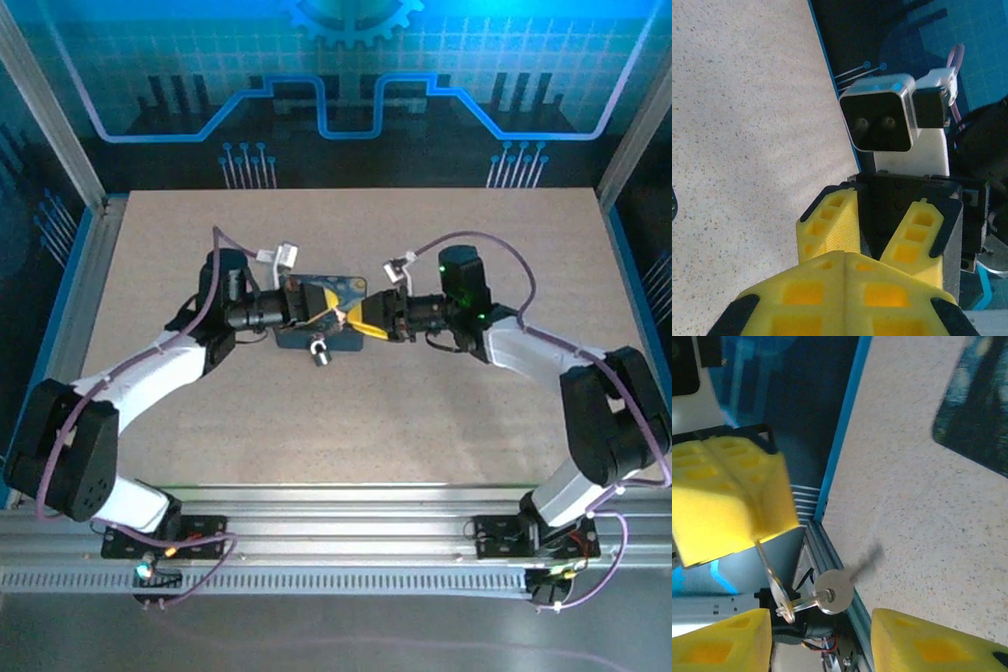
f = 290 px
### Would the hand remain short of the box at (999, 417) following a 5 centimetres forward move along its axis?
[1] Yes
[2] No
1

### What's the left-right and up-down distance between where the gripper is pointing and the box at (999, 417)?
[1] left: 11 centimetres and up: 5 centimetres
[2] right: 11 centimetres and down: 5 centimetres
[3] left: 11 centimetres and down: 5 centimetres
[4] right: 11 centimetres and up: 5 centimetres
4

